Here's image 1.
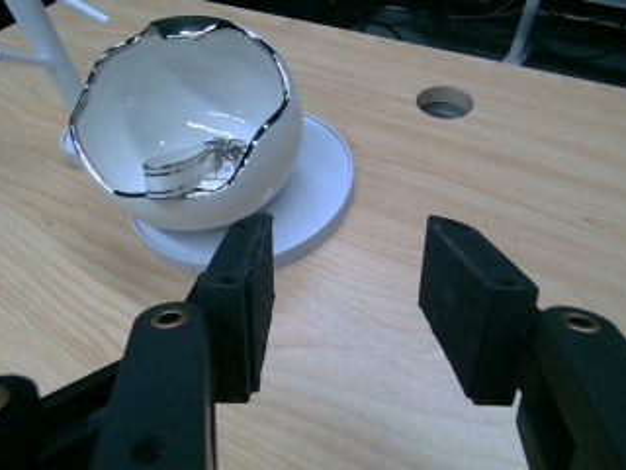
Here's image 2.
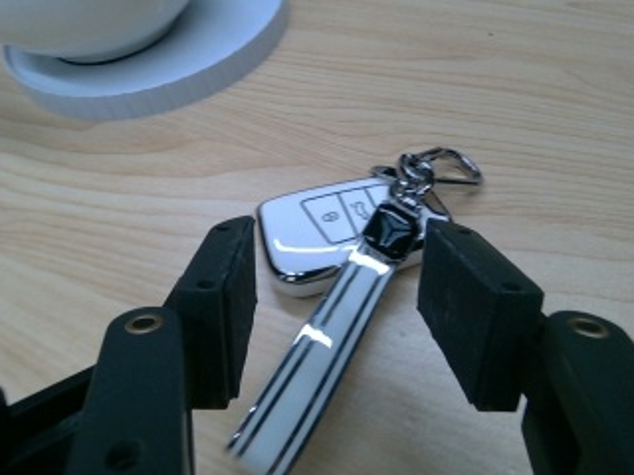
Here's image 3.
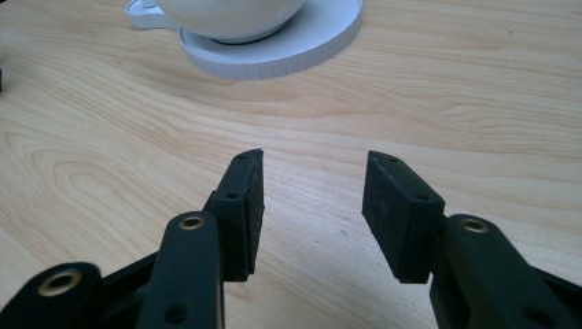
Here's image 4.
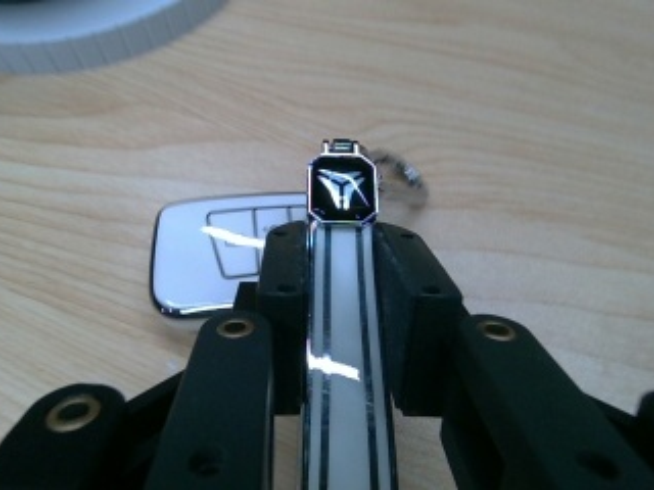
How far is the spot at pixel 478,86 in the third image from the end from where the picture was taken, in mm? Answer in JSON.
{"answer_mm": 210}
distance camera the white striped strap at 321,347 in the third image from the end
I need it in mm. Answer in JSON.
{"answer_mm": 111}
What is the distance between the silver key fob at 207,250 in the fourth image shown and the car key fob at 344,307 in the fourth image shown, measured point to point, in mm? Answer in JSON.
{"answer_mm": 45}
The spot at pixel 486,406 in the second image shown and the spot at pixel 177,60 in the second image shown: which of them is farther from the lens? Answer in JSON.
{"answer": "spot at pixel 177,60 in the second image shown"}
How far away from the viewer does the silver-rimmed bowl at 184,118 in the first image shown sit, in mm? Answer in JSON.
{"answer_mm": 305}
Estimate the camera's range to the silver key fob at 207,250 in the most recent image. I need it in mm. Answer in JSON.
{"answer_mm": 118}
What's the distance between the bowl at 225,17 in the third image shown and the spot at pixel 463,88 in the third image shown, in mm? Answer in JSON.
{"answer_mm": 166}
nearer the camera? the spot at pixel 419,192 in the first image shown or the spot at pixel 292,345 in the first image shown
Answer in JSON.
{"answer": "spot at pixel 292,345 in the first image shown"}
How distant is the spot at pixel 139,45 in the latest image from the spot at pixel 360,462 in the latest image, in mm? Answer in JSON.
{"answer_mm": 185}
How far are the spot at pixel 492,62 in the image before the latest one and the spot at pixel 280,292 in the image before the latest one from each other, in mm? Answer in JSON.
{"answer_mm": 208}
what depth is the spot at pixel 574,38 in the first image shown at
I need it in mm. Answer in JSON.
{"answer_mm": 1641}
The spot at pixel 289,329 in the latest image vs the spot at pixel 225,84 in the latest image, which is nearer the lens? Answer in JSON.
{"answer": "spot at pixel 289,329 in the latest image"}
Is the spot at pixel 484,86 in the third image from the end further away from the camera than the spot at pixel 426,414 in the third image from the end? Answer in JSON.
{"answer": true}
